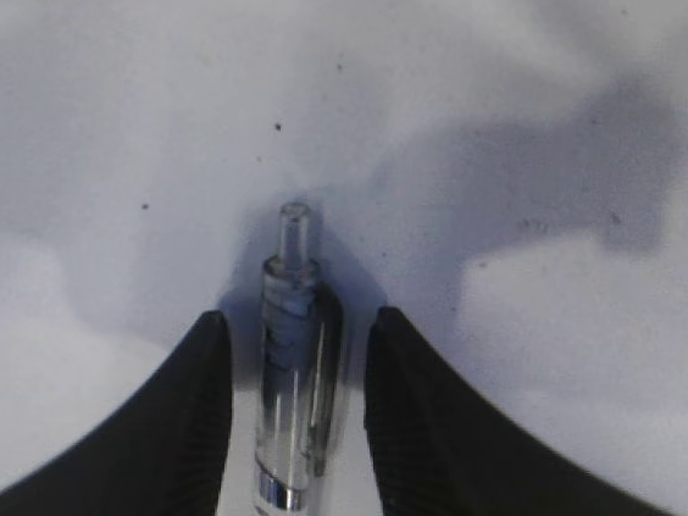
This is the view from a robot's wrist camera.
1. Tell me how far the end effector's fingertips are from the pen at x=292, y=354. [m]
0.010 m
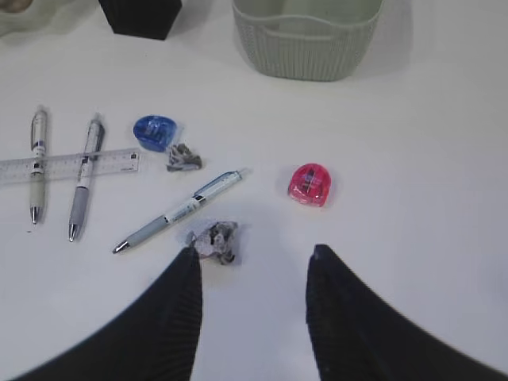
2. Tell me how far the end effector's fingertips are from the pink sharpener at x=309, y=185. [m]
0.250 m
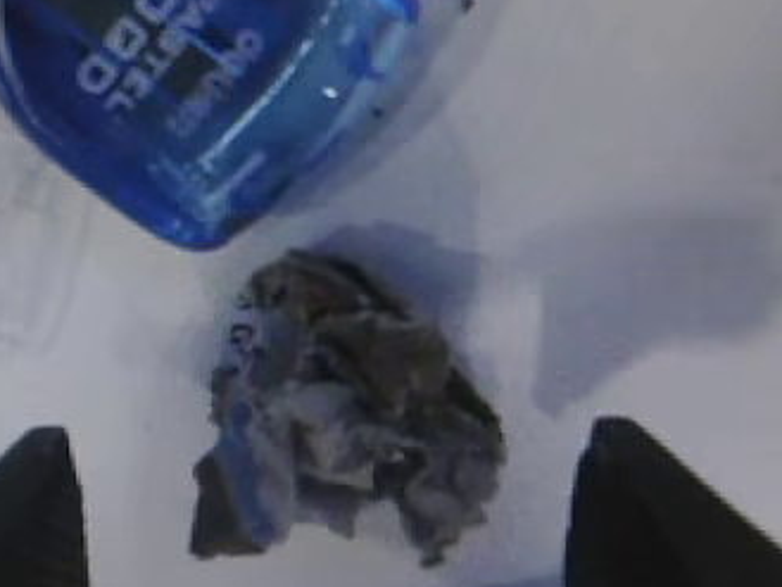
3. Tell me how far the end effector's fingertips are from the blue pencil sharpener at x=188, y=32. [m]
0.046 m
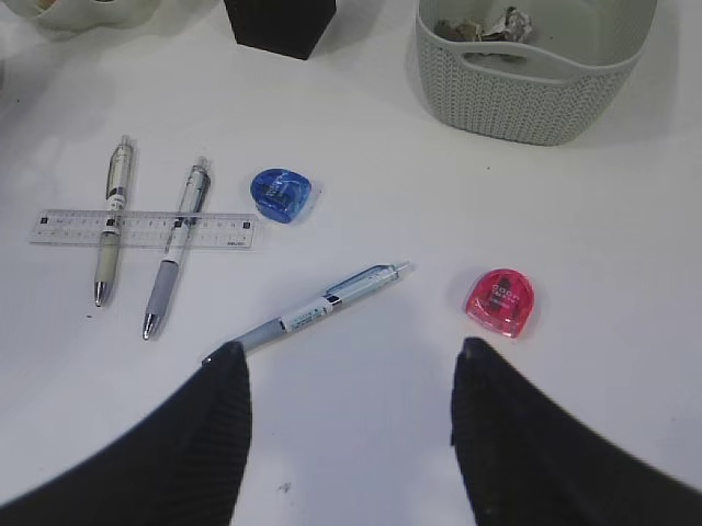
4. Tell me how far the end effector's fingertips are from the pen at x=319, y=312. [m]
0.230 m
